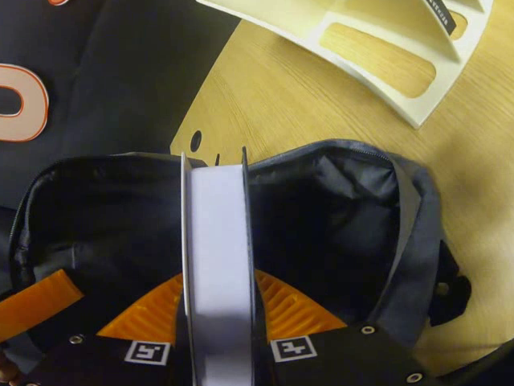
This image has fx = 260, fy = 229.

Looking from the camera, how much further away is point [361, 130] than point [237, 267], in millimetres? About 123 millimetres
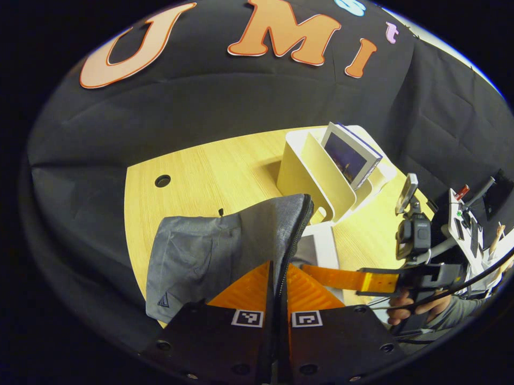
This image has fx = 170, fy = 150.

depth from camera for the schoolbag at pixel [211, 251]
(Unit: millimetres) About 339 millimetres
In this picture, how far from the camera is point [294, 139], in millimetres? About 425 millimetres
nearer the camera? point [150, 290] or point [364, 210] Point [150, 290]
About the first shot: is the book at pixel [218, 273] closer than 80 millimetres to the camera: No
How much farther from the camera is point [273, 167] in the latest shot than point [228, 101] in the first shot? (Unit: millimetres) 104 millimetres
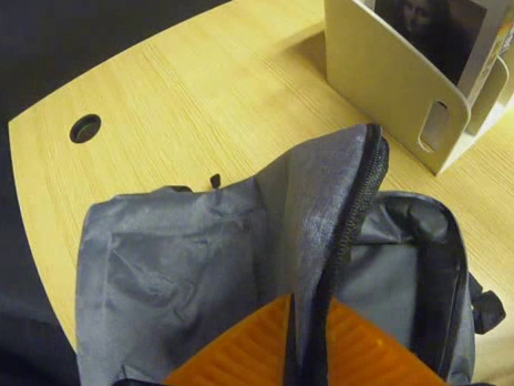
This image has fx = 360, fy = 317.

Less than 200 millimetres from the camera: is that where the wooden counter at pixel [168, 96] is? No
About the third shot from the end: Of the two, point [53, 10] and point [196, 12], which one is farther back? Point [196, 12]
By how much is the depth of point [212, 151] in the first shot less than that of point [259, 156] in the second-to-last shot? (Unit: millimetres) 105 millimetres
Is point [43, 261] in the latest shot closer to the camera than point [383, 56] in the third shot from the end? No
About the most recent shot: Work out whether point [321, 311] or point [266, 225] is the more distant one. Point [266, 225]
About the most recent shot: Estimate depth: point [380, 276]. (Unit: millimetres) About 323 millimetres
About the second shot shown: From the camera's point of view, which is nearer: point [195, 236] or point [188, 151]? Point [195, 236]
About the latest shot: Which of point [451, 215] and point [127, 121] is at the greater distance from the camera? Point [127, 121]
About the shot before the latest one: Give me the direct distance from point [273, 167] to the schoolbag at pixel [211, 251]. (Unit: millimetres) About 380 millimetres
